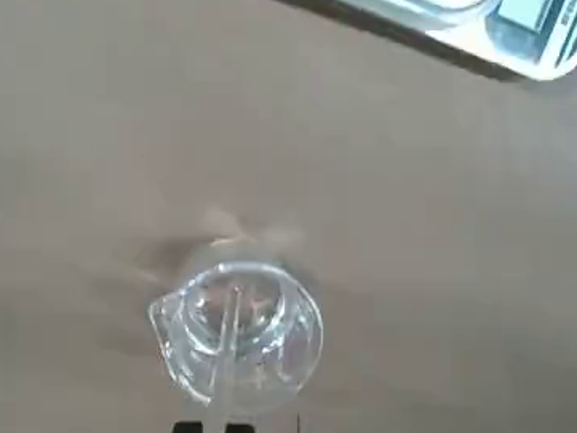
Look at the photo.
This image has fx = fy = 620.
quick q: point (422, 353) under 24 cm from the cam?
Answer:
No
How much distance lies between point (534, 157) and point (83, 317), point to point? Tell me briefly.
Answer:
Estimated: 22.7 cm.
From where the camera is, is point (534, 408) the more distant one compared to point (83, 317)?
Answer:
Yes
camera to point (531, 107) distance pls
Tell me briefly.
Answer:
It's roughly 30.2 cm from the lens.
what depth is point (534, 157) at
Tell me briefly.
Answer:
Roughly 30.6 cm.
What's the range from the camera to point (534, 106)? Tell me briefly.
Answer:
Maybe 30.3 cm.
